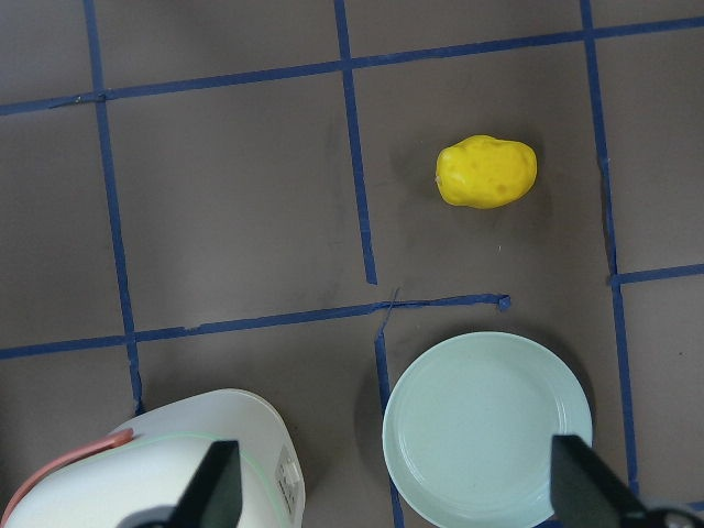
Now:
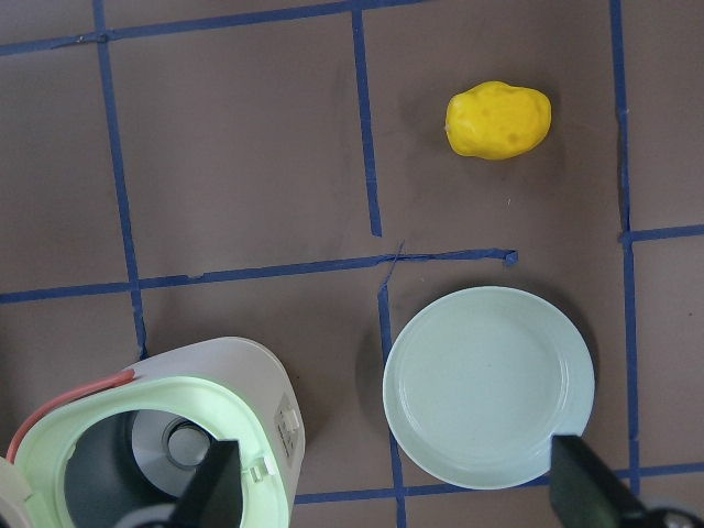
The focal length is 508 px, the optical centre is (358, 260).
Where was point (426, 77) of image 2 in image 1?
[415, 131]
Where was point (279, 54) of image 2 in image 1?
[274, 111]
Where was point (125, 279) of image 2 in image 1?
[122, 333]
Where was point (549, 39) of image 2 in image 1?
[531, 93]
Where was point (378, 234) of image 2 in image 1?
[374, 282]
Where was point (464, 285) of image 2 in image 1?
[460, 330]
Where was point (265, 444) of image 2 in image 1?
[268, 499]
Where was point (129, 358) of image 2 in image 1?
[125, 413]
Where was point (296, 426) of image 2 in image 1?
[296, 479]
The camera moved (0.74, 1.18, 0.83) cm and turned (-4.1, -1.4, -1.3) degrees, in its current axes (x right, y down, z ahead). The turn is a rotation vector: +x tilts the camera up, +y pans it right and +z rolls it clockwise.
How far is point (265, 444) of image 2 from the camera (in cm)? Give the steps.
Same point in image 1: (268, 499)
Lens distortion: small
Without the rotation = (268, 499) rotated by (4.1, 1.4, 1.3) degrees = (278, 453)
Disparity in x = 278 - 265 = 13 px
Pixels from centre = 278 - 358 = -80 px
Depth = (focal length * move right - pixels from centre * move ahead) / disparity = (508 * 0.74 - (-80) * 0.83) / 13 = (375.92 - (-66.4)) / 13 = 442.32 / 13 = 34.0 cm
